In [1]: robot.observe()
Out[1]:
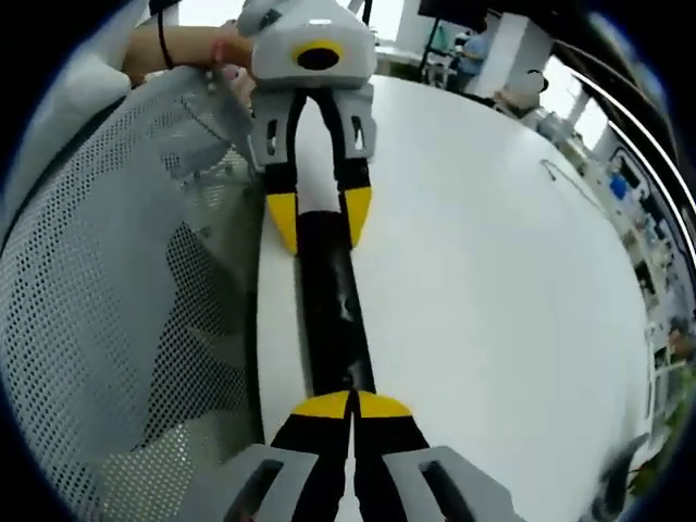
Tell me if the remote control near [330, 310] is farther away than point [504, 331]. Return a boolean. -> False
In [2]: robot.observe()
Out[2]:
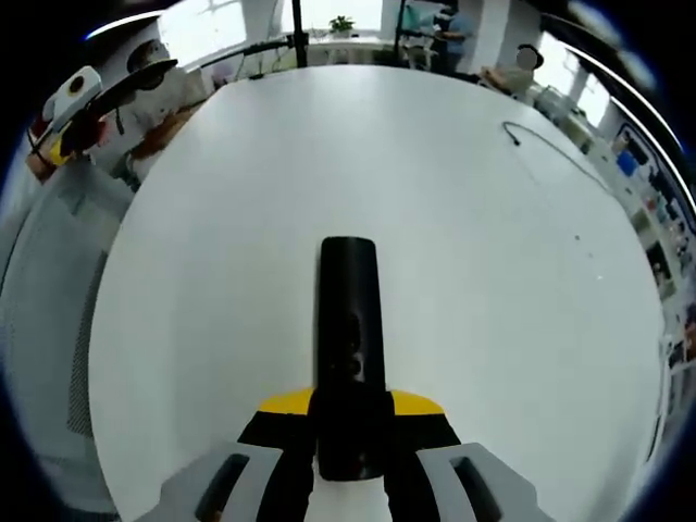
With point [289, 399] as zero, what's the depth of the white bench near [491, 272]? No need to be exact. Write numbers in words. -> Seven centimetres
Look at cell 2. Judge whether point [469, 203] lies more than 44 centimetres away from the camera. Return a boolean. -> False
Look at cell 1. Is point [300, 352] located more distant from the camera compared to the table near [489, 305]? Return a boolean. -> False
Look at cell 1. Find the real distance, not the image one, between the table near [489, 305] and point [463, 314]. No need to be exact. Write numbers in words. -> Three centimetres
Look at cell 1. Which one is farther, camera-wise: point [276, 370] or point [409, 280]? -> Point [409, 280]
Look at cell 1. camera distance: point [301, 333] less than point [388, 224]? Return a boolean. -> True
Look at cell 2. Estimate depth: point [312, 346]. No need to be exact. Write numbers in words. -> Fourteen centimetres
